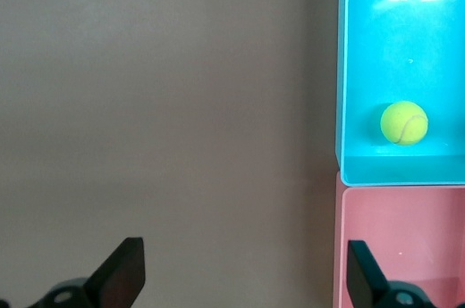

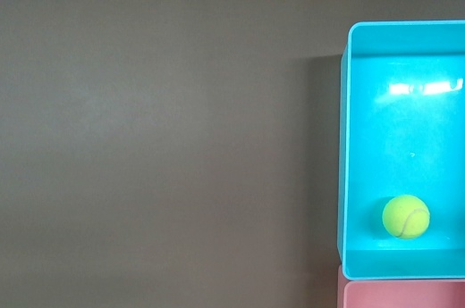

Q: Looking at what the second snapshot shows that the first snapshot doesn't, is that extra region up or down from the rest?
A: up
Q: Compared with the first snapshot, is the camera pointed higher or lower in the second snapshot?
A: higher
